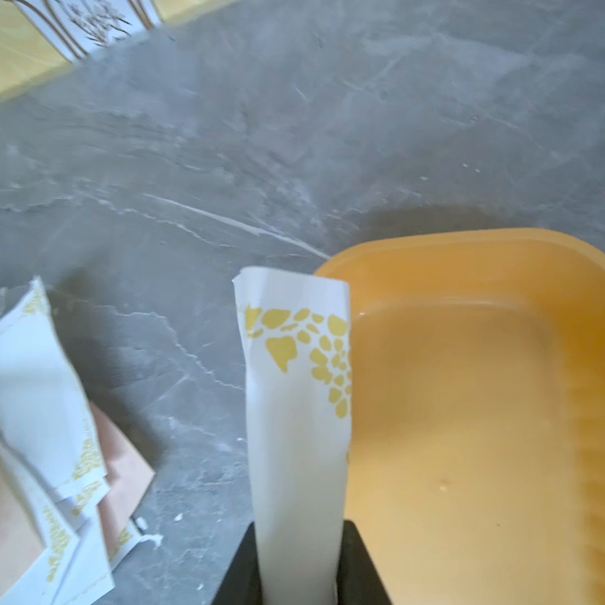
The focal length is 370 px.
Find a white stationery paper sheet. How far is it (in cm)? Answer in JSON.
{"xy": [36, 404], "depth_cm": 29.5}
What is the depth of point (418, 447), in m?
0.226
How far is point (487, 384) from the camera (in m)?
0.226
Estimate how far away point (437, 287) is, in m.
0.235
